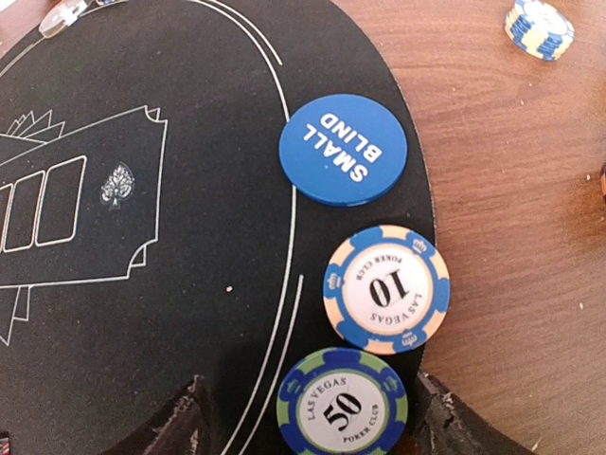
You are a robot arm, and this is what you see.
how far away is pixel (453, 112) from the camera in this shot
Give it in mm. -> Approximately 124 mm.
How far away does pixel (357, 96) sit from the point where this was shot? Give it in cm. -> 12.4 cm from the camera.
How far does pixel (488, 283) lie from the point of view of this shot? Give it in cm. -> About 10.2 cm from the camera.
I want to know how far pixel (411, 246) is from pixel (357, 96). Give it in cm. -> Close to 6.7 cm.
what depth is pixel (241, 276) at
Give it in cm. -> 11.0 cm from the camera.
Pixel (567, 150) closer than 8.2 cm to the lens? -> nope
